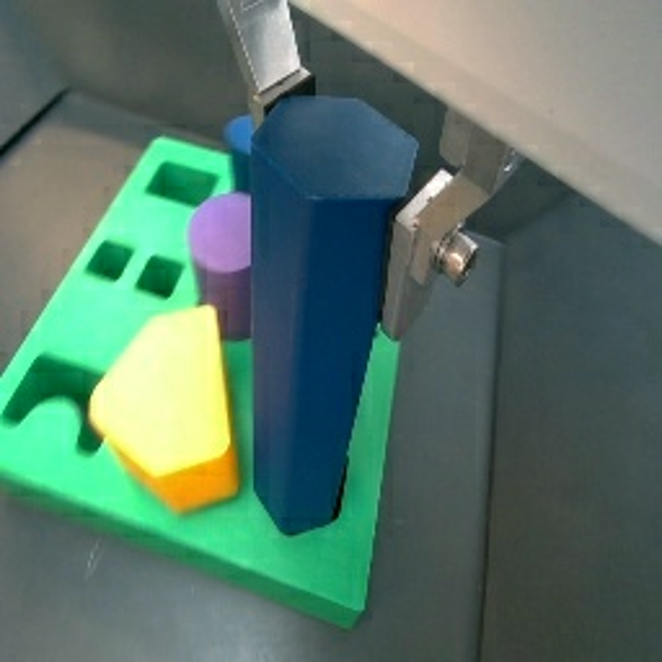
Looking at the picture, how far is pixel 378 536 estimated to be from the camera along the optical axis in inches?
10.35

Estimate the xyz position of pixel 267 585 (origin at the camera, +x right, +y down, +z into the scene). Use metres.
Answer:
(-0.030, 0.103, 0.217)

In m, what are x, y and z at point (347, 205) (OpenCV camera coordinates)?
(0.007, -0.026, 0.112)

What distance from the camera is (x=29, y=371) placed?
0.807ft

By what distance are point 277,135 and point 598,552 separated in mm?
226

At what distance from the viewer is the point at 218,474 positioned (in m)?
0.193

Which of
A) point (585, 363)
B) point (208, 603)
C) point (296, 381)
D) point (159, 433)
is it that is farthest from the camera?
point (585, 363)

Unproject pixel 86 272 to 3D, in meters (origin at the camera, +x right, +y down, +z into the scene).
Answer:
(-0.168, -0.031, 0.284)

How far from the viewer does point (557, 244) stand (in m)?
0.336

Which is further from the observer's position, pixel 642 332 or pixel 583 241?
pixel 583 241

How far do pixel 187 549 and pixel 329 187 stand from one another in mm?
171

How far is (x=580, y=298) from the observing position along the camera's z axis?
0.294 meters

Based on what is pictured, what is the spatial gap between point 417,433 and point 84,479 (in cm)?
21.6

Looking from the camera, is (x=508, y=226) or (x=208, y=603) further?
(x=508, y=226)

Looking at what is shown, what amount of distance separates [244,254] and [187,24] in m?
0.251

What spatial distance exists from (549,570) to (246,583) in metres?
0.170

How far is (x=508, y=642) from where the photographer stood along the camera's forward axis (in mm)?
222

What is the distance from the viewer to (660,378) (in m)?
0.231

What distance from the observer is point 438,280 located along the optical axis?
36.9 centimetres

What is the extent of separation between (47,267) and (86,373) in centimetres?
14.2

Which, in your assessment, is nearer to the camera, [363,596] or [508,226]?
[363,596]

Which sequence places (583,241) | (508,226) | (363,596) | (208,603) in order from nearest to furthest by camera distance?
(363,596) < (208,603) < (583,241) < (508,226)

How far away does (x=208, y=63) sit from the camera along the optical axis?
1.285 ft
